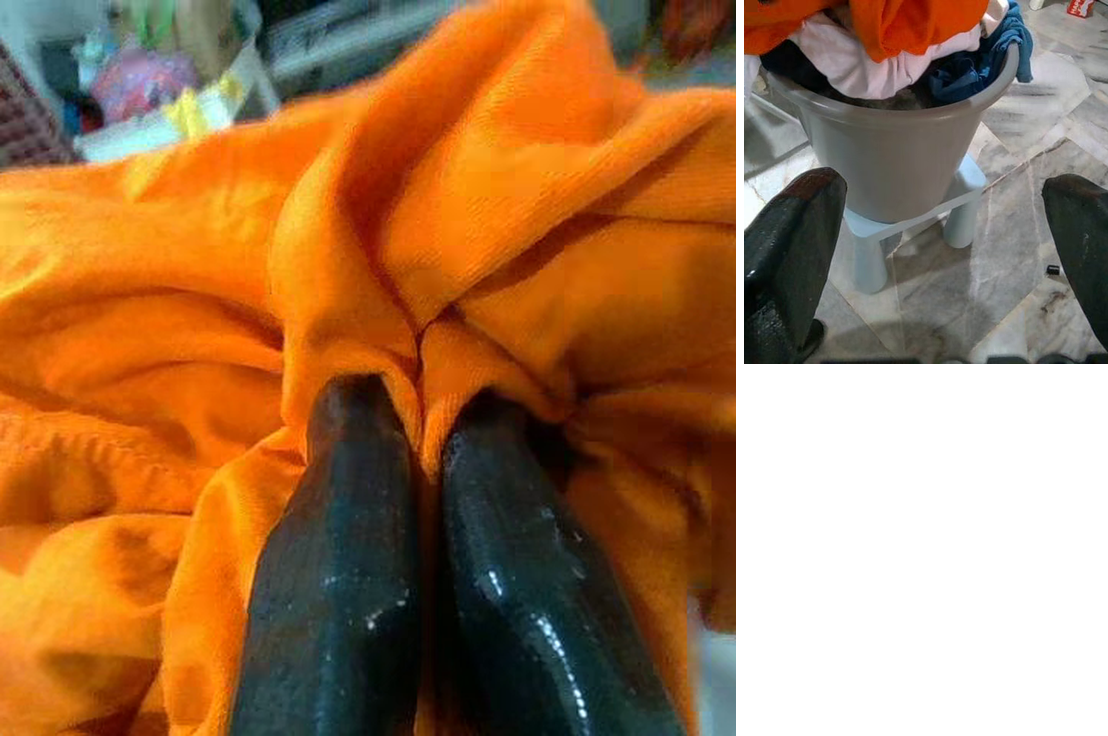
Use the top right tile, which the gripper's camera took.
**How far from the camera would you say the spot at <1089, 167> is, in cm? Tell me briefly.**
Close to 110.4 centimetres.

**What is the depth value of the pale blue stool @ <925, 216>, in cm? Tell me briefly.**
I'd say 64.4 centimetres.

**Work out which of the spot at <945, 330> and the spot at <762, 113> is closer to the camera. Tell me briefly.**
The spot at <945, 330> is in front.

**Would the spot at <943, 166> be more than 100 centimetres from the camera in this shot? Return a boolean.**
false

**Let me know whether the spot at <1094, 82> is farther from the camera than 300 centimetres. Return a boolean.**
false

**Checking: how far is the spot at <1065, 321> from my camera right now, in cm? Tell me briefly.**
The spot at <1065, 321> sits about 80.8 centimetres away.

**Would the spot at <822, 287> be more than 20 centimetres from the camera in this shot? Return a boolean.**
false

**Distance between the pale blue stool @ <925, 216> and the spot at <943, 166> please
[cm] Tell me briefly.**
~20.4 centimetres

